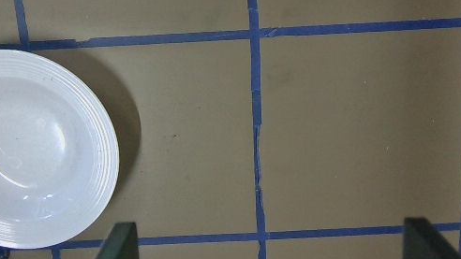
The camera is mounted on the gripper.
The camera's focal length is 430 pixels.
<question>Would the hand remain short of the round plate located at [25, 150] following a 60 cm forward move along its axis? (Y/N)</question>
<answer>N</answer>
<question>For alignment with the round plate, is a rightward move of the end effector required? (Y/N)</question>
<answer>N</answer>
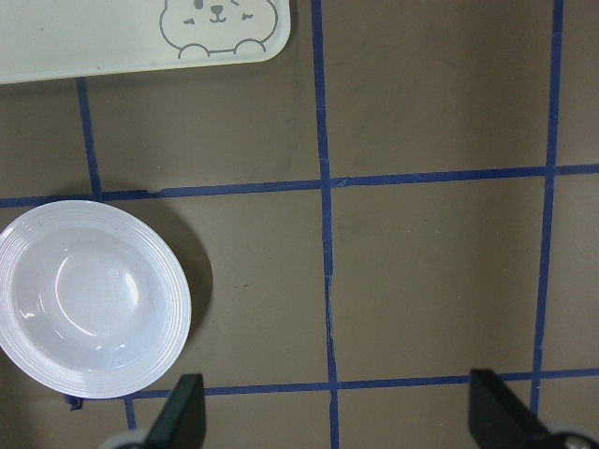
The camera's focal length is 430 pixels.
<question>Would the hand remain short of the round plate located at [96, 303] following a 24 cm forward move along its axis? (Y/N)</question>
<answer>Y</answer>
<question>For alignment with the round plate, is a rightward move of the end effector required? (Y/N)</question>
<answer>N</answer>
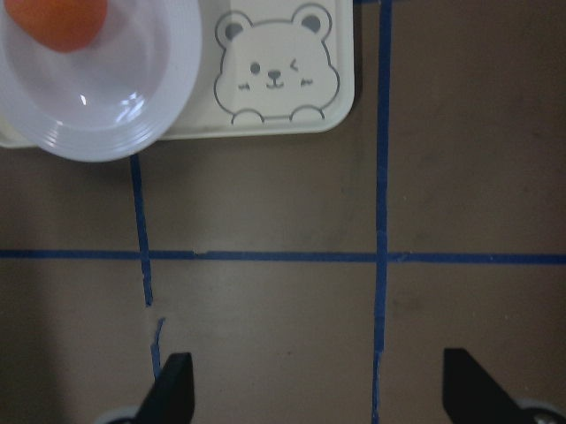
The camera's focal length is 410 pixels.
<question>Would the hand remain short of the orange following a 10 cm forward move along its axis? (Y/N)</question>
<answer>Y</answer>
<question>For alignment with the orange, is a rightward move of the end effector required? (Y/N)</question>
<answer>N</answer>
